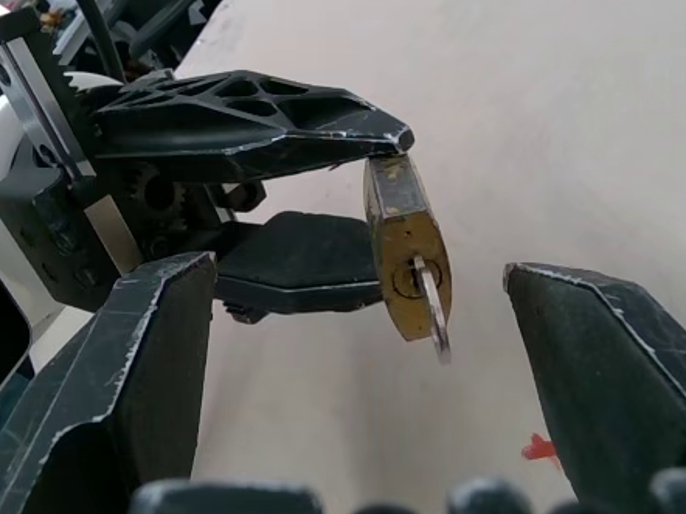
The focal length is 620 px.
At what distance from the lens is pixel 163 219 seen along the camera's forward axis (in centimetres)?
14.8

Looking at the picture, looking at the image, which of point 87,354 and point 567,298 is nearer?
point 87,354

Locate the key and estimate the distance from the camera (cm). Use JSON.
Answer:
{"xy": [435, 316], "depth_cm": 9.1}

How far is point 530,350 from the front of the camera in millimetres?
106

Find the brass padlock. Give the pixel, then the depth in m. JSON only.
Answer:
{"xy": [402, 253], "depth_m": 0.094}

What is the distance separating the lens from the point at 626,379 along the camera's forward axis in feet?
0.235

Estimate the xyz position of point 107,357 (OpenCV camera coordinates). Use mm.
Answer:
(-25, 11, 65)

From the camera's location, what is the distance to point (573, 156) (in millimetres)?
227

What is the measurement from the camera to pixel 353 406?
0.240 metres

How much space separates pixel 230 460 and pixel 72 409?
22.6 cm

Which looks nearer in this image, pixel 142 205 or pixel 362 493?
pixel 142 205

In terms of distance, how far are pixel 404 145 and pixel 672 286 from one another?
11.4 centimetres

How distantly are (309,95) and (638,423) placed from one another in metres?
0.077

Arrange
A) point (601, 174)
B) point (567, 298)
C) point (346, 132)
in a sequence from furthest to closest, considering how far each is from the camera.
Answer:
point (601, 174)
point (346, 132)
point (567, 298)

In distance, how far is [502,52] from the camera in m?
0.286

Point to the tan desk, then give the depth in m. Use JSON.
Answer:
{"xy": [601, 75], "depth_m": 0.238}

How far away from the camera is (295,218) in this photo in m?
0.152

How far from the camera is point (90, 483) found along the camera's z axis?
0.204 feet

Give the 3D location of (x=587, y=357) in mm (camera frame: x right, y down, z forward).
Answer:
(31, 13, 80)
